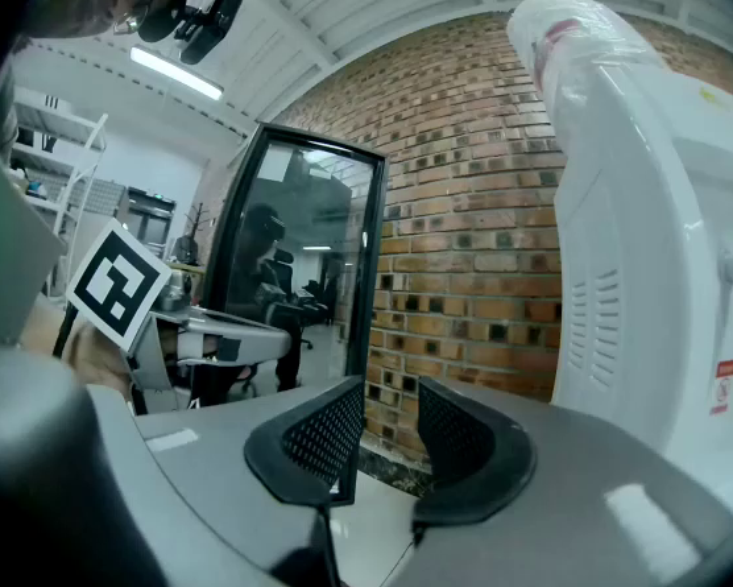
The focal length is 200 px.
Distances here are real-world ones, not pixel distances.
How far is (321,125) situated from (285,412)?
1.490 meters

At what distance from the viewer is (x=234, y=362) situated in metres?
0.149

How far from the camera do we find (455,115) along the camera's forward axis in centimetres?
51.7

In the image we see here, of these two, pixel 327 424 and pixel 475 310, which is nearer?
pixel 327 424

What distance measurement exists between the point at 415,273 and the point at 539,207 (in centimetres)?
39.1

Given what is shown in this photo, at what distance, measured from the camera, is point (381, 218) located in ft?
1.566

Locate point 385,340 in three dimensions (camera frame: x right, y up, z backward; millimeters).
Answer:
(58, -148, -612)

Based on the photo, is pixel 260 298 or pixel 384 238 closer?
pixel 260 298

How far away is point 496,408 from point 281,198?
54.7 centimetres

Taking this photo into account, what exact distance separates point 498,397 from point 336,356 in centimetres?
43.3

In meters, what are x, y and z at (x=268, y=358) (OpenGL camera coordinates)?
(-0.091, -0.060, -0.173)

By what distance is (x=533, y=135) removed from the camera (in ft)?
1.195

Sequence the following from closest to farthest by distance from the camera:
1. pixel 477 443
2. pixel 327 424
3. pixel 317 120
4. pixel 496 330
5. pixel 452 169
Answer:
pixel 477 443 < pixel 327 424 < pixel 496 330 < pixel 452 169 < pixel 317 120

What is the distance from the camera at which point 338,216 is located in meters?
0.483

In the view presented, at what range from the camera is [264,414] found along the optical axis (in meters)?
0.066

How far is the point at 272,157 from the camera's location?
1.445ft

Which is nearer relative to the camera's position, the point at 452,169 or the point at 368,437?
the point at 452,169

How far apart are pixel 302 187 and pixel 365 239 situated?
0.212 m

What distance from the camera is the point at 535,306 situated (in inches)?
14.74

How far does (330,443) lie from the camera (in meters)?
0.080

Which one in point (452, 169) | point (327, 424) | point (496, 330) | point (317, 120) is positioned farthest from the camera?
point (317, 120)

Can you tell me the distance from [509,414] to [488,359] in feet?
1.519

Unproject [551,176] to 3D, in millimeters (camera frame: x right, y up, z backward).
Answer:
(490, 312, -345)
